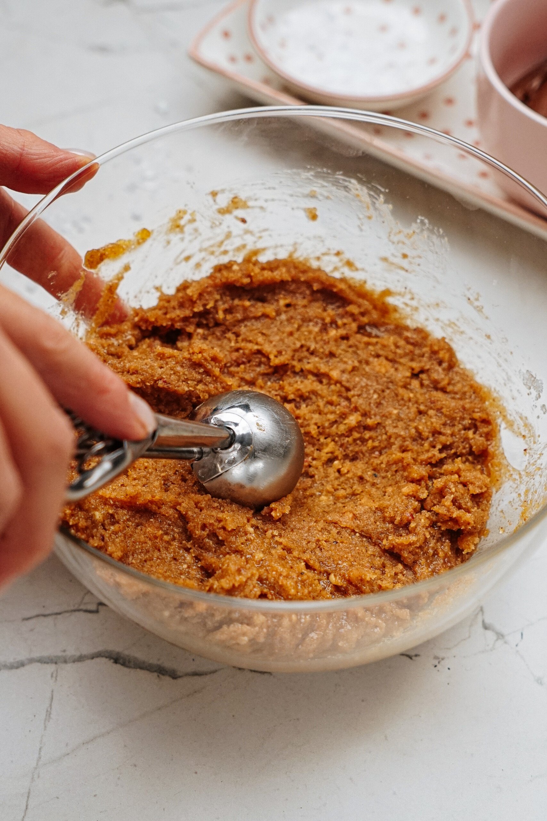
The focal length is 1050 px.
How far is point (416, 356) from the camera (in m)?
0.443
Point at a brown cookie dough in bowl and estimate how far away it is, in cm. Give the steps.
Location: (345, 418)
Edges: (93, 349), (490, 477)
Span in pixels = sqrt((490 - 93)**2 + (477 - 349)**2) = 417 px
Real span ~ 16.7 cm
Distance = focal length * real span / span in pixels = 1050 * 16.7 / 417 = 42.1 cm
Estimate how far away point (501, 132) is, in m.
0.484
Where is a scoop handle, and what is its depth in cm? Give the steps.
Location: (128, 451)
Edges: (77, 465), (228, 429)
Span in pixels = sqrt((228 - 77)**2 + (465 - 429)**2) = 155 px
Real span ~ 4.9 cm
Distance = focal length * real span / span in pixels = 1050 * 4.9 / 155 = 33.2 cm
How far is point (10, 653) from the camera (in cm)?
40.2
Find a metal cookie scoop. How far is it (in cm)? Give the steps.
Location: (214, 446)
Edges: (76, 456), (302, 443)
Span in pixels = sqrt((302 - 76)**2 + (456 - 443)**2) = 226 px
Real span ~ 8.6 cm
Distance = focal length * real span / span in pixels = 1050 * 8.6 / 226 = 40.0 cm
